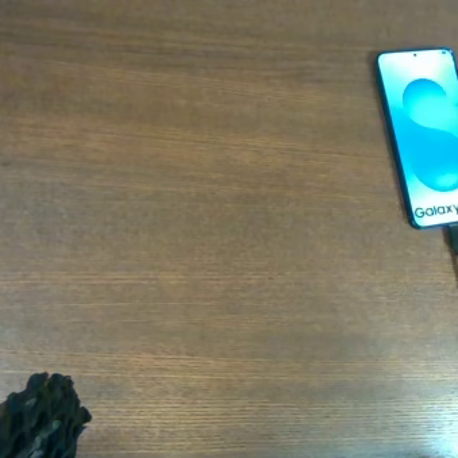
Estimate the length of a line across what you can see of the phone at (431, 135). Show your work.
True size ≈ 15.6 cm
Opposite edges: (412, 50), (452, 222)
Apparent size = √((452 − 412)² + (222 − 50)²) = 177 px
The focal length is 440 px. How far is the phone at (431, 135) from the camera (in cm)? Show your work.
Depth = focal length × true size ÷ apparent size = 440 × 15.6 ÷ 177 = 38.8 cm
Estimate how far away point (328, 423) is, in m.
0.33
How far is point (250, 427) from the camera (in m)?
0.31
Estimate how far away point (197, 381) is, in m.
0.31
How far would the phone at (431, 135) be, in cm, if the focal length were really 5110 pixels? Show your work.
Depth = focal length × true size ÷ apparent size = 5110 × 15.6 ÷ 177 = 450.4 cm
